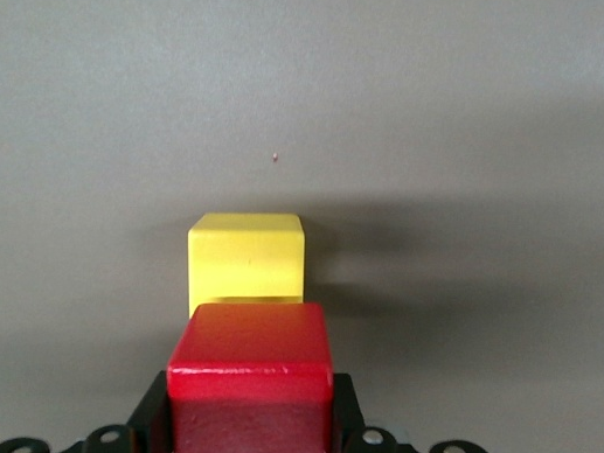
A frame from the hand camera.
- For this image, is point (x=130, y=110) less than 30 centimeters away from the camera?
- yes
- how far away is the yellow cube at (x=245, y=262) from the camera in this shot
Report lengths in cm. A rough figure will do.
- 18 centimeters
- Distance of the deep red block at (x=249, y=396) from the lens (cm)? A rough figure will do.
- 14 centimeters
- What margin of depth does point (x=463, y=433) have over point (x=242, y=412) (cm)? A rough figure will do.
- 13 centimeters
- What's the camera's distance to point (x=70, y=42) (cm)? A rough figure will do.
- 21 centimeters
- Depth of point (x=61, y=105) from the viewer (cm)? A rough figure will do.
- 21 centimeters
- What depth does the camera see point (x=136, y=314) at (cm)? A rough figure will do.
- 24 centimeters
